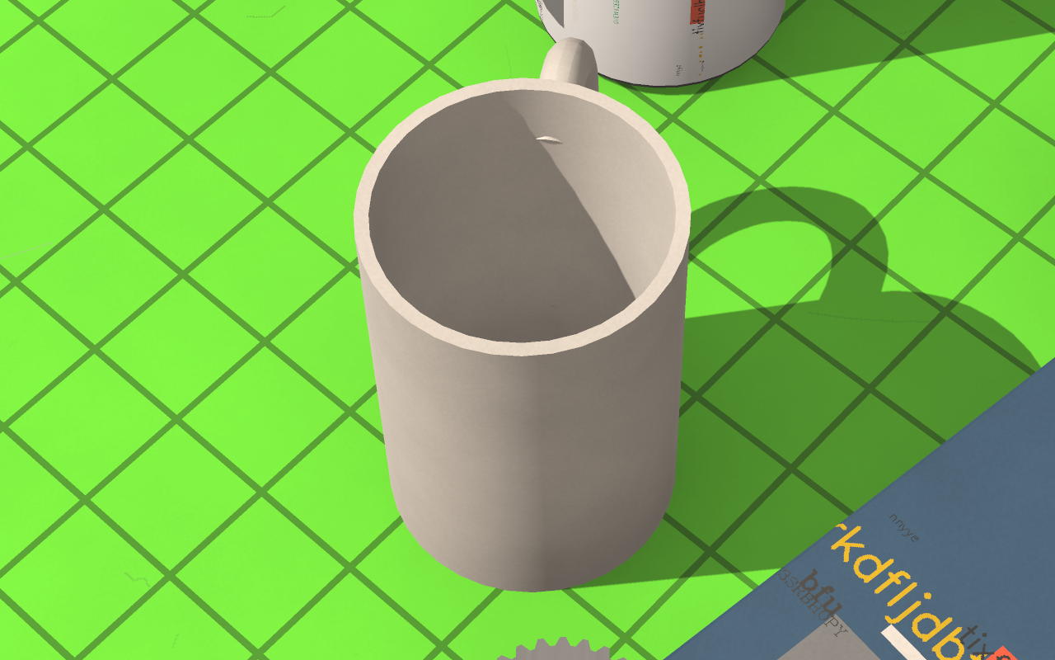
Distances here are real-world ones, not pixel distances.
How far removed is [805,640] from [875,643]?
0.013m

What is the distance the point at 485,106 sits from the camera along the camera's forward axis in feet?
1.665

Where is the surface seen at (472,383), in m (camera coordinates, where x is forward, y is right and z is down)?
(0.482, -0.011, 0.010)

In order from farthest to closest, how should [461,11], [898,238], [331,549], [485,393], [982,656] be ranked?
[461,11] > [898,238] > [331,549] > [485,393] > [982,656]

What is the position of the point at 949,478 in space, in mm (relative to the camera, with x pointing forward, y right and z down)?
(468, 80, 28)

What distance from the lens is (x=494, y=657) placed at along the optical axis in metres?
0.549

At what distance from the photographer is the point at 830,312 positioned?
1.952 ft

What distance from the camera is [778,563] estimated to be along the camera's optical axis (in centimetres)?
56.0

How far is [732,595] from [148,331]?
156 mm

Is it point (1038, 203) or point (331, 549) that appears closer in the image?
point (331, 549)

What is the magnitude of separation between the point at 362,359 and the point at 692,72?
11.4 cm

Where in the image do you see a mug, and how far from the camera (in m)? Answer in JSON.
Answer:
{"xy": [527, 262], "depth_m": 0.558}

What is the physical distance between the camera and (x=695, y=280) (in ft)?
1.971

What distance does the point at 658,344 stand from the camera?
49.2 centimetres

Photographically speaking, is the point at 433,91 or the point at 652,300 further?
the point at 433,91

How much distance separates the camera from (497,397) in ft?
1.588

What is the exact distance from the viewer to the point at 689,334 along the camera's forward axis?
593 millimetres

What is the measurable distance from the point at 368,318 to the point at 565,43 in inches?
3.05
